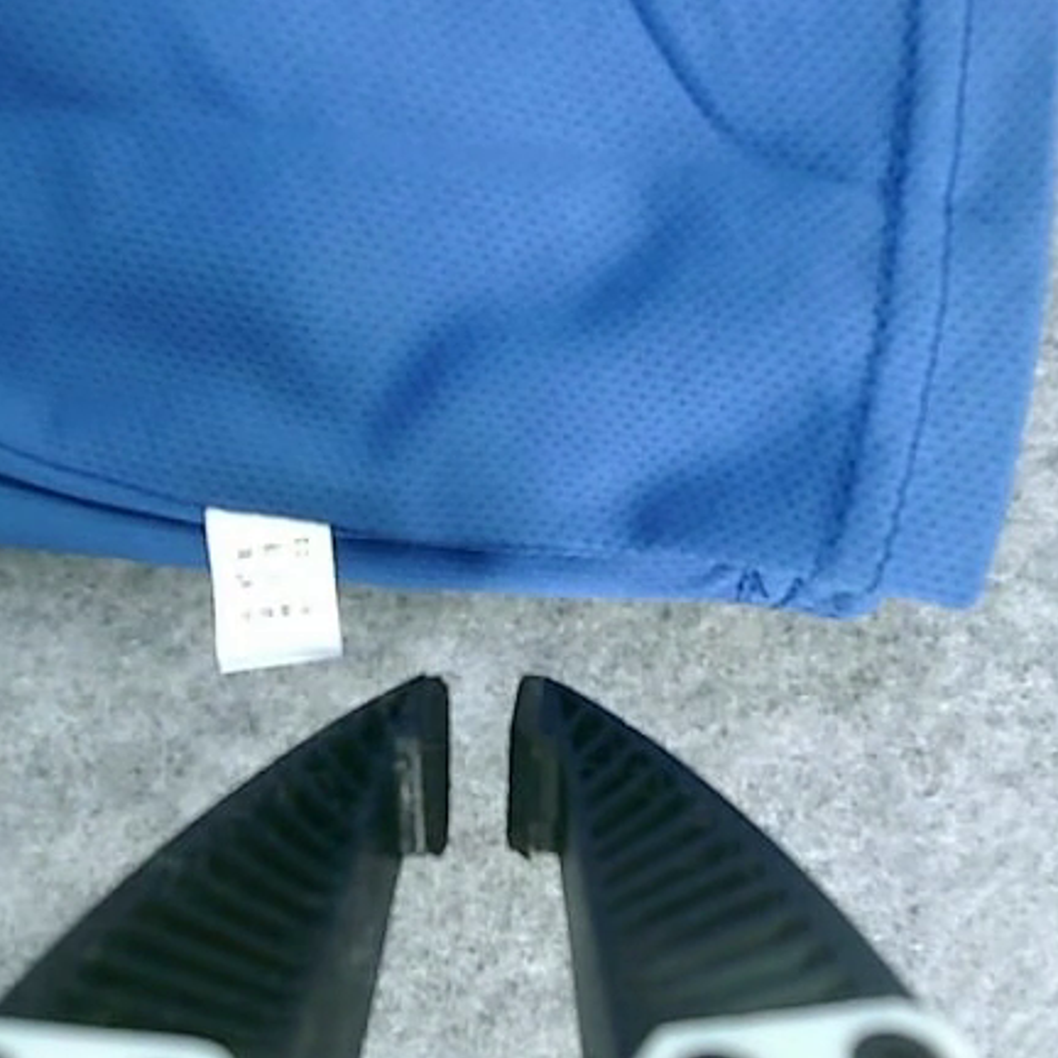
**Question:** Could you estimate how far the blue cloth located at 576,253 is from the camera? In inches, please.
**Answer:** Approx. 5.2 in.

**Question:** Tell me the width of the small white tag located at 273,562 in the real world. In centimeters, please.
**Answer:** Approx. 1.4 cm.

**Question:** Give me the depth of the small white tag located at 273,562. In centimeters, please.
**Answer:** Approx. 13.2 cm.

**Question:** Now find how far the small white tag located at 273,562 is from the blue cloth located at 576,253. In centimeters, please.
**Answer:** Approx. 5.1 cm.

